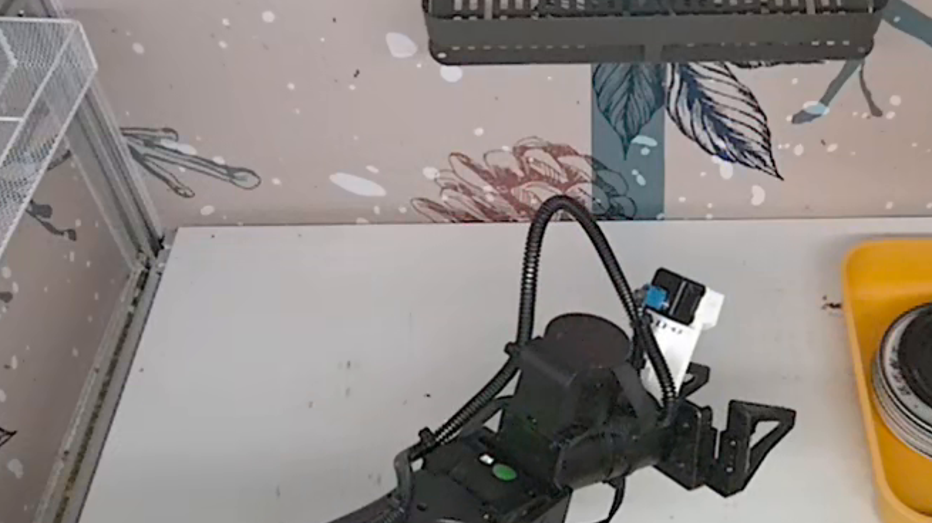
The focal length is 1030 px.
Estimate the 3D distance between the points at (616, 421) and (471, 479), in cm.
12.0
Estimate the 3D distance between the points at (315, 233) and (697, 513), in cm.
57.6
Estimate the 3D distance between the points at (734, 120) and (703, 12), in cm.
14.8
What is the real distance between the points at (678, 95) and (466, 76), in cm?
23.4
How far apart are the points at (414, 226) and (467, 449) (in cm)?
62.3
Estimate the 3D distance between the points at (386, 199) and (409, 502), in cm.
71.8
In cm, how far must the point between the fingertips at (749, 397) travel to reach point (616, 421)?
14.6
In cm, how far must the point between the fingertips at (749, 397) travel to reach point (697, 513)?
21.7
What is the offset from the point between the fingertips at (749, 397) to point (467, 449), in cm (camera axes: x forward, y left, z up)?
-13.8, 20.4, -2.4
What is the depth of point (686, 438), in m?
0.722
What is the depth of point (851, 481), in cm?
101.9
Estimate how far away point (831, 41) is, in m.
0.924
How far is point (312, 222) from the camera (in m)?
1.271
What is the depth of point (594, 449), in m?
0.692
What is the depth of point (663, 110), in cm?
115.8
